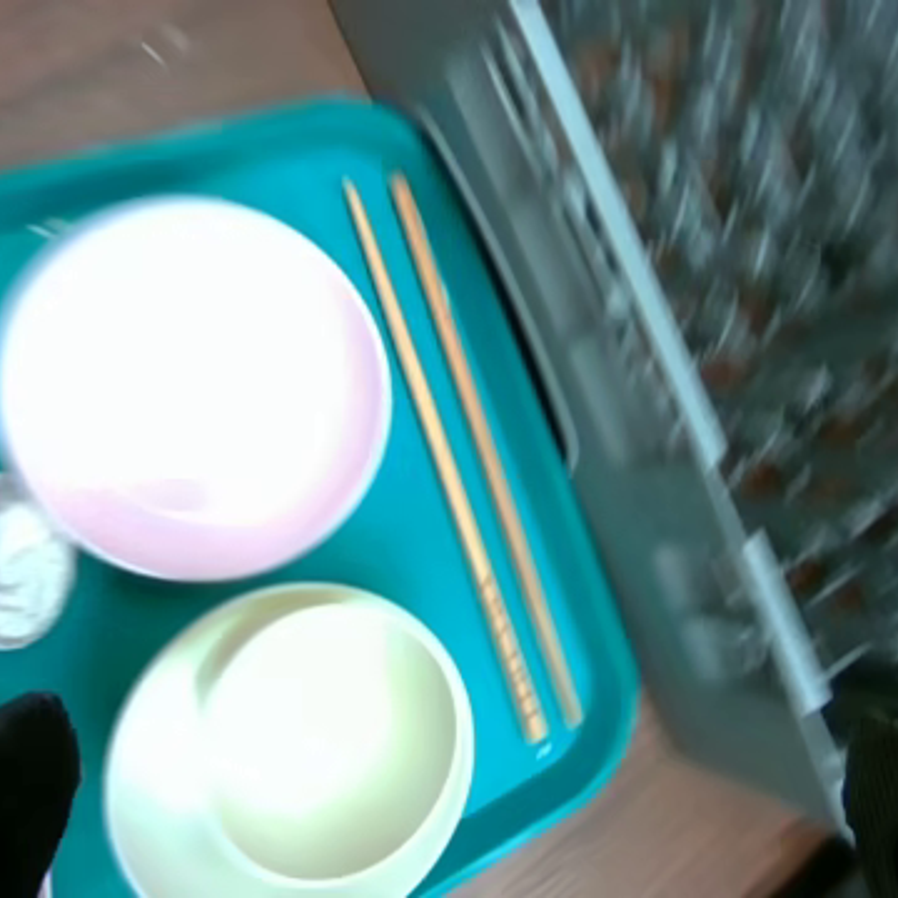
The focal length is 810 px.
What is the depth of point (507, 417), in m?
0.34
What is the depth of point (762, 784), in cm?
33.4
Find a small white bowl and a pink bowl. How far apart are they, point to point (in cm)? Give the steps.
Small white bowl: at (293, 739), depth ≈ 27.4 cm
Pink bowl: at (188, 377), depth ≈ 27.7 cm
Offset across the image ≈ 12.8 cm
Depth offset = 27.7 − 27.4 = 0.3 cm
Distance = √(offset across the image² + depth offset²) = √(12.8² + 0.3²) = 12.8 cm
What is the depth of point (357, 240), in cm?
32.1
